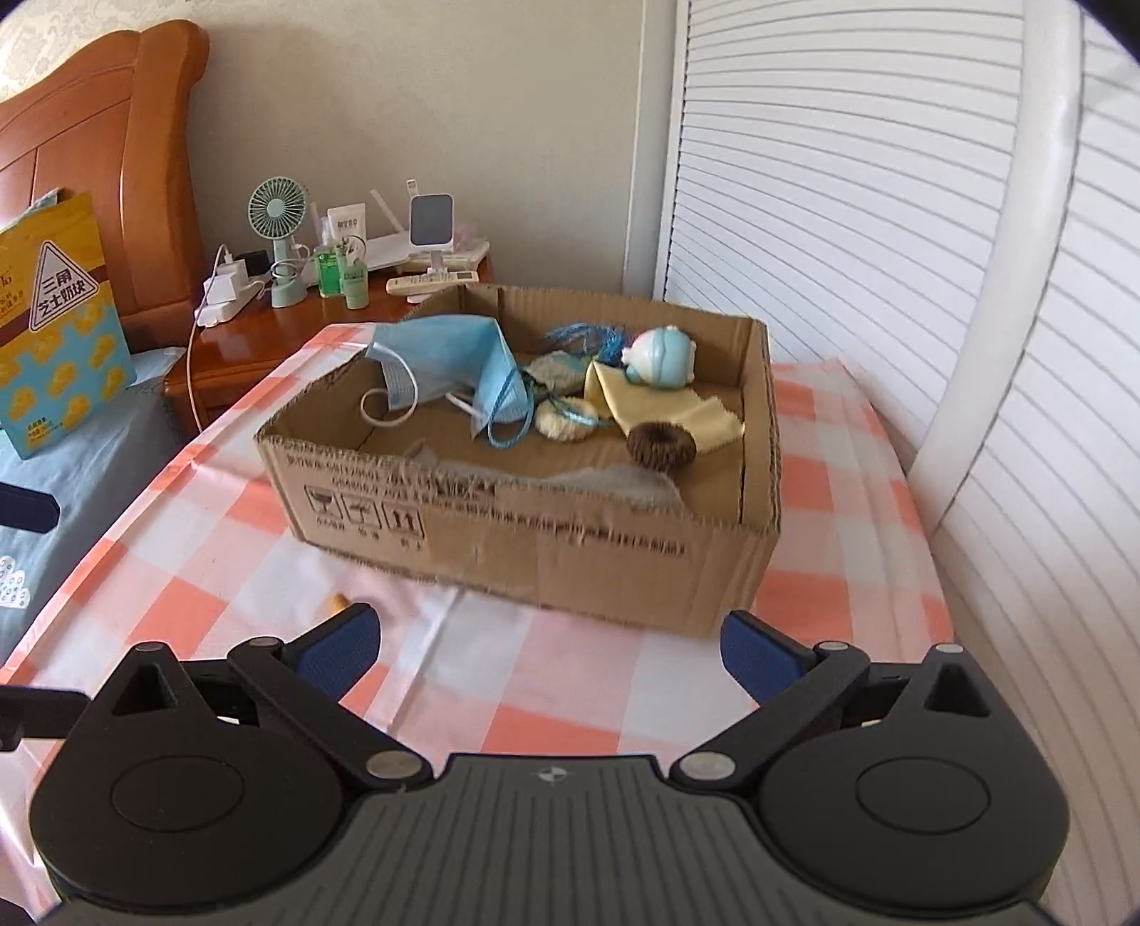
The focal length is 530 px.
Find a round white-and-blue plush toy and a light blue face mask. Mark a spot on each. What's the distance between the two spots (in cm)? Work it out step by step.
Round white-and-blue plush toy: pixel (662, 359), depth ≈ 37.0 cm
Light blue face mask: pixel (456, 356), depth ≈ 35.7 cm
Difference across the image ≈ 14.6 cm
Depth difference = 37.0 - 35.7 = 1.3 cm
Distance = √(difference across the image² + depth difference²) = √(14.6² + 1.3²) = 14.7 cm
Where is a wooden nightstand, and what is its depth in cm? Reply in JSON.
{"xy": [284, 328], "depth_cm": 67.0}
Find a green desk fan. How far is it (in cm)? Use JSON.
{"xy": [279, 213], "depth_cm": 66.1}
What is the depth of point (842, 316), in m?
0.47
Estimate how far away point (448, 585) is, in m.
0.27
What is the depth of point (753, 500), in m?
0.25
